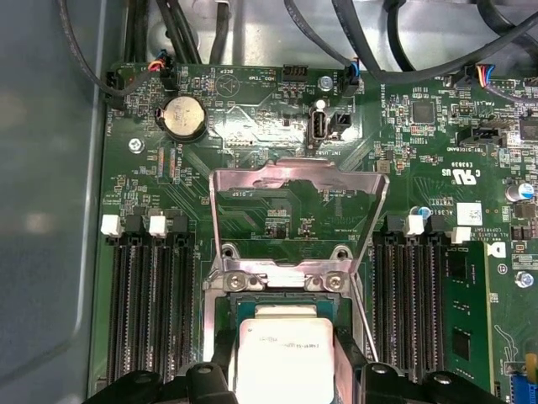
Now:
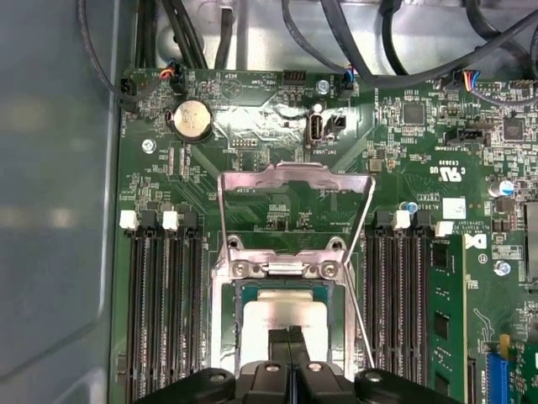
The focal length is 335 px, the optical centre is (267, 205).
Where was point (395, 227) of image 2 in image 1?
[407, 234]
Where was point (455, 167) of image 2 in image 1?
[469, 170]
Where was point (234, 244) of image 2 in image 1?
[229, 253]
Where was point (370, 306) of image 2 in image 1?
[380, 322]
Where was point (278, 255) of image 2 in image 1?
[278, 265]
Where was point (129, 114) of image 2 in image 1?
[115, 111]
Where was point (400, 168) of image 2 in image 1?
[410, 170]
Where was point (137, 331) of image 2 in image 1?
[119, 351]
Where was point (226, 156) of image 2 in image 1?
[221, 157]
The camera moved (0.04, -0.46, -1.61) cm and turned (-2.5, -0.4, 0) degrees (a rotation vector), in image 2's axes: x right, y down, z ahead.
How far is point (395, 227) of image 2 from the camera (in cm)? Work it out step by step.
Same point in image 1: (407, 234)
Lens distortion: small
With the camera's turn undone = (407, 234) rotated by (2.5, 0.4, 0) degrees = (409, 219)
Shift in x = 409 - 395 = 14 px
Pixels from centre = 409 - 267 = 142 px
Depth = (focal length · move right - pixels from centre · move ahead) / shift = (335 · 0.04 - 142 · (-1.61)) / 14 = (13.4 - (-228.62)) / 14 = 242.02 / 14 = 17.3 cm
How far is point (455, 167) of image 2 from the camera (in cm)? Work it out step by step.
Same point in image 1: (469, 170)
Lens distortion: small
With the camera's turn undone = (469, 170) rotated by (2.5, 0.4, 0) degrees = (473, 155)
Shift in x = 473 - 455 = 18 px
Pixels from centre = 473 - 267 = 206 px
Depth = (focal length · move right - pixels from centre · move ahead) / shift = (335 · 0.04 - 206 · (-1.61)) / 18 = (13.4 - (-331.66)) / 18 = 345.06 / 18 = 19.2 cm
